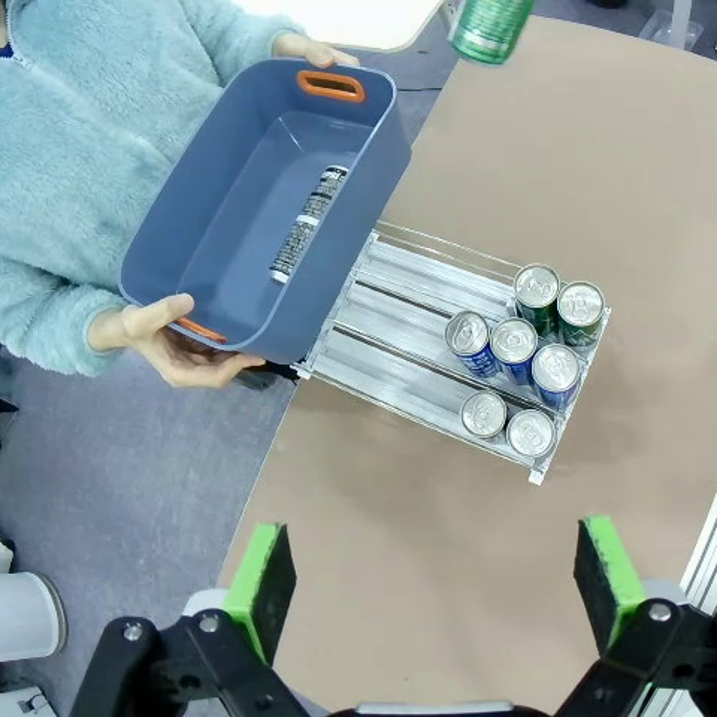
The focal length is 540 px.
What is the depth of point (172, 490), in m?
1.796
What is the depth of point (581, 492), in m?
0.656
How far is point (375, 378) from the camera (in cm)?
74.5
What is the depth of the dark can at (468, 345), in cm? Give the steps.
Real size: about 4.2 cm
Edges: (452, 350), (489, 340)
Size in pixels = sqrt((489 - 452)^2 + (350 - 340)^2) = 38 px
Depth = focal length * real size / size in pixels = 540 * 4.2 / 38 = 59.7 cm
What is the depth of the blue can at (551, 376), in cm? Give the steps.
Real size: about 4.7 cm
Edges: (534, 376), (578, 376)
Size in pixels = 578 - 534 = 44 px
Depth = focal length * real size / size in pixels = 540 * 4.7 / 44 = 57.7 cm
